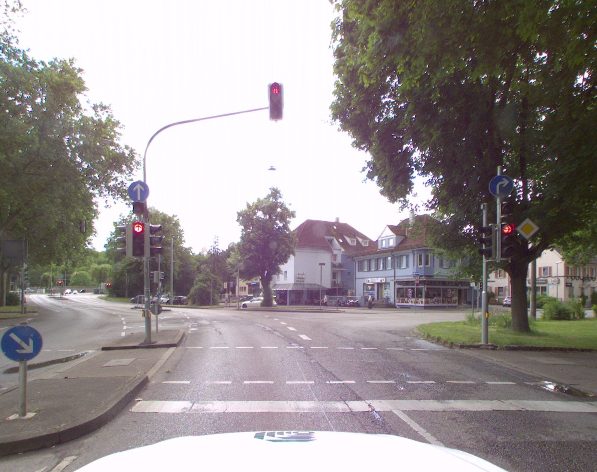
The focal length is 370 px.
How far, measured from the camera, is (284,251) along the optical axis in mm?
34415

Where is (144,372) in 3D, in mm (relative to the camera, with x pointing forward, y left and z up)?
(6513, 2892, -2506)

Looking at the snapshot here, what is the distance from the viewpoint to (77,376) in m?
6.34

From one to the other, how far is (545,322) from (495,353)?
53.2 feet

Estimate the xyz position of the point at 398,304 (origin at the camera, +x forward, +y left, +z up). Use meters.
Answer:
(46.42, -12.44, -8.56)

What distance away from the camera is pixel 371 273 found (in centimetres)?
5196

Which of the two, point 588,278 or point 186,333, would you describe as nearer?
point 186,333

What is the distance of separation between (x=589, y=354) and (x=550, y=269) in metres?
50.8

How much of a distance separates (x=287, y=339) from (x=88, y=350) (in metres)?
5.87

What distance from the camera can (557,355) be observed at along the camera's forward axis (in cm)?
958

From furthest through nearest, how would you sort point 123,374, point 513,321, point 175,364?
point 513,321, point 175,364, point 123,374

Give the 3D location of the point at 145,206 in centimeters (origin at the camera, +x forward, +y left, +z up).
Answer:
(1064, 439, 82)

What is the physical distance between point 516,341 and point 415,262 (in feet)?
115

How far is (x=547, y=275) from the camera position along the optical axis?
53.3 meters

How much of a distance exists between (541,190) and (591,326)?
11.6m

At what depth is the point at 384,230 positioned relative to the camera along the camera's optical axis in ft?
167

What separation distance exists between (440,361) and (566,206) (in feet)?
27.1

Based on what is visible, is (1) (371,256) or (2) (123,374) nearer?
(2) (123,374)

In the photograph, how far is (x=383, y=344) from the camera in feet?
36.5

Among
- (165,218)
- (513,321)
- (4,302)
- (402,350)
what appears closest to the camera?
(402,350)

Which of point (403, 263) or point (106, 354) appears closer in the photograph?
point (106, 354)

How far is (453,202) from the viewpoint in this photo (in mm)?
17805

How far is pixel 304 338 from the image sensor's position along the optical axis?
11.9 metres
